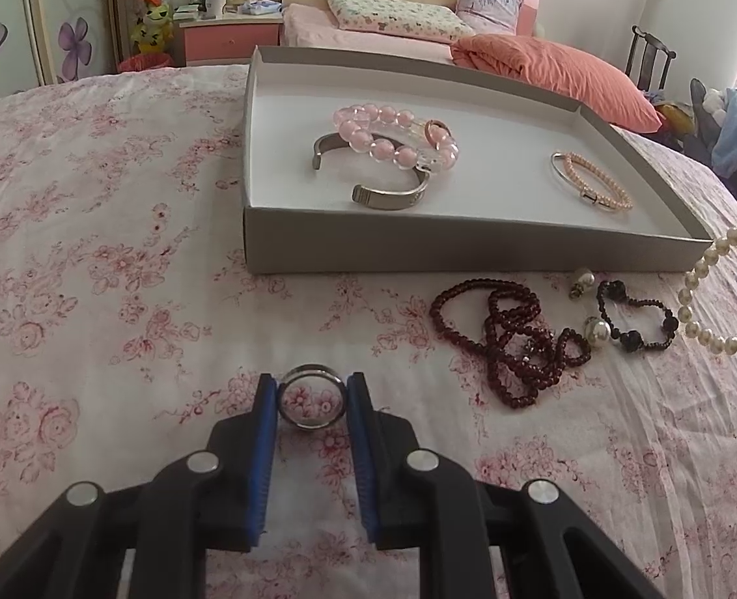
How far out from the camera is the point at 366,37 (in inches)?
53.96

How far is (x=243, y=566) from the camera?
0.093 metres

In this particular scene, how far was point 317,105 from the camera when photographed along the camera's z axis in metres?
0.262

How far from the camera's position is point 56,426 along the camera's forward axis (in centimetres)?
10.0

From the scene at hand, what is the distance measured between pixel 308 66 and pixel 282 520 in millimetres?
299

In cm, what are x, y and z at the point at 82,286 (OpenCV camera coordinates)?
(-11.9, -0.5, 13.6)

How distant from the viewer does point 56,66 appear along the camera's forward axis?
91.9 centimetres

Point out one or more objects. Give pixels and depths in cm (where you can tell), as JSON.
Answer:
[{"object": "shallow grey cardboard tray", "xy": [469, 248], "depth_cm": 16.8}, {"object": "pink bead bracelet", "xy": [395, 133]}, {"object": "floral-sheeted bed", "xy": [21, 286], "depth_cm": 12.8}, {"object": "metal cuff", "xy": [389, 198], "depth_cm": 19.4}]

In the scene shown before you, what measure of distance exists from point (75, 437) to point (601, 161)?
16.94 inches

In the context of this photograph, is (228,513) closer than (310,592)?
Yes

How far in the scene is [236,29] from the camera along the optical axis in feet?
4.619

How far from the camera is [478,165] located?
0.821 ft

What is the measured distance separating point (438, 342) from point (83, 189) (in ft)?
0.649

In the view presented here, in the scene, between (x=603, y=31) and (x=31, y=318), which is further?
(x=603, y=31)

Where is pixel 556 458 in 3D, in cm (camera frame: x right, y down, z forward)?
(7.5, 6.1, 13.5)

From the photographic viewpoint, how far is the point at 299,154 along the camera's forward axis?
217mm

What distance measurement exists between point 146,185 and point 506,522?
0.698ft

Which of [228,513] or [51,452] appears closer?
[228,513]
